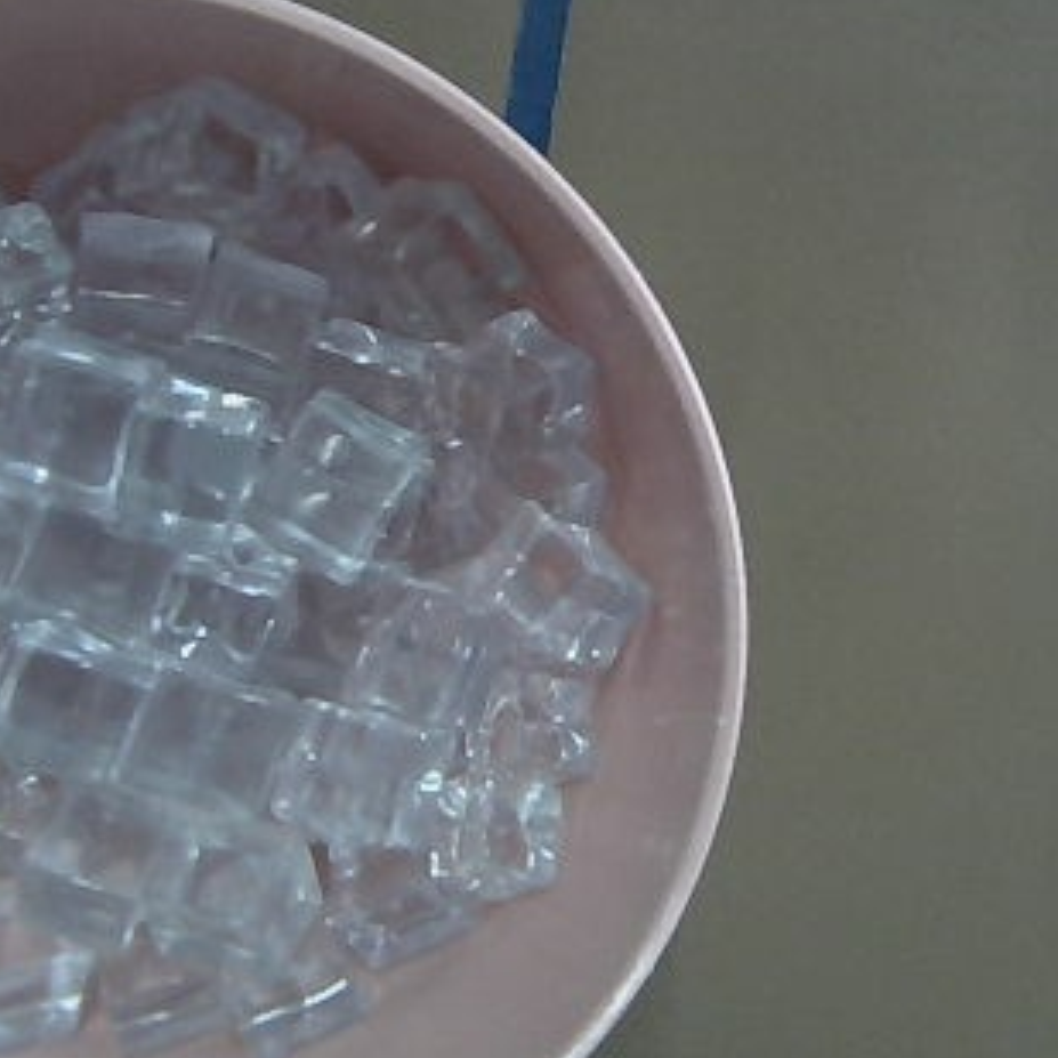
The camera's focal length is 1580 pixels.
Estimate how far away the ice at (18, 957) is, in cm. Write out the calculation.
True size ≈ 2.8 cm
Edges: (18, 895), (18, 1049)
Size in pixels = 1049 − 895 = 154 px
Distance from the camera = focal length × true size ÷ size in pixels = 1580 × 2.8 ÷ 154 = 28.7 cm
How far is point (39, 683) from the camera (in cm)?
27.7
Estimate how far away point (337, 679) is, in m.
0.29
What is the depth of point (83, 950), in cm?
28.6
